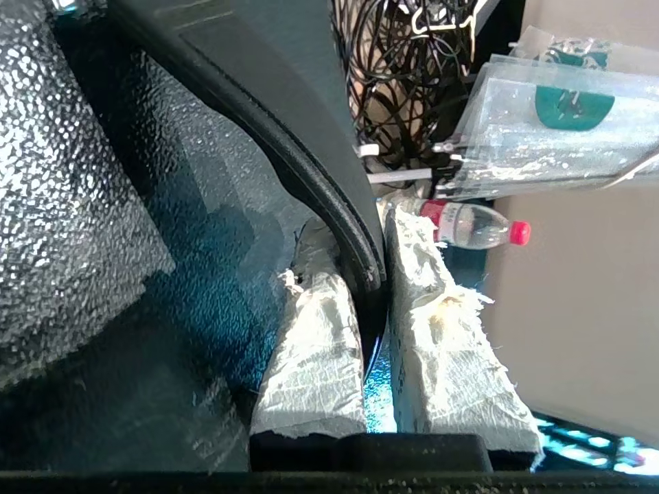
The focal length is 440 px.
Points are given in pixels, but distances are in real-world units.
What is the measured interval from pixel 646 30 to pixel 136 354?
784 millimetres

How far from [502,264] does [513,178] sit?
28.0cm

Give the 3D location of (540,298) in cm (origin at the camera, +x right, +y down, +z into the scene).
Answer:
(36.4, 9.0, 76.1)

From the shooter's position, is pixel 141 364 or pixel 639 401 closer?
pixel 141 364

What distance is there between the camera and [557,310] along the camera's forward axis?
747 millimetres

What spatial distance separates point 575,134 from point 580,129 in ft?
0.034

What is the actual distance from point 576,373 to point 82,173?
79.9 centimetres

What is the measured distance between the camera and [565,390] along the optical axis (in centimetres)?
74.7

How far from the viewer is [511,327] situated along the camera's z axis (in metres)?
0.799

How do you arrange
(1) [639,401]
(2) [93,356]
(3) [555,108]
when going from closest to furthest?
(2) [93,356]
(3) [555,108]
(1) [639,401]

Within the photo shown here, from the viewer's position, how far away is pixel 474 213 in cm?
70.2

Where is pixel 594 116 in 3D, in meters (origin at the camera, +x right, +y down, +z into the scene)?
(0.322, -0.159, 0.536)

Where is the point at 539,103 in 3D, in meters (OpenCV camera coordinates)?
(0.255, -0.174, 0.535)

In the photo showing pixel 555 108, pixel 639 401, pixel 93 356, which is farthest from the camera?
pixel 639 401

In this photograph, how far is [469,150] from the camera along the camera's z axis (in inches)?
21.29

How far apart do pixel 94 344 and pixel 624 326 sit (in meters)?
0.762

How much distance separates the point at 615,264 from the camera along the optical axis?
68.9cm

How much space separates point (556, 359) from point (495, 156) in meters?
0.417

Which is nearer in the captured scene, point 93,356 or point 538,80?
point 93,356

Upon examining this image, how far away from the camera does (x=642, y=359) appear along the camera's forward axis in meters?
0.680

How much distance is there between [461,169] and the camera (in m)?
0.546

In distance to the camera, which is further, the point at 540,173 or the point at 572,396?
the point at 572,396

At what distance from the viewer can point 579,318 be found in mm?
726
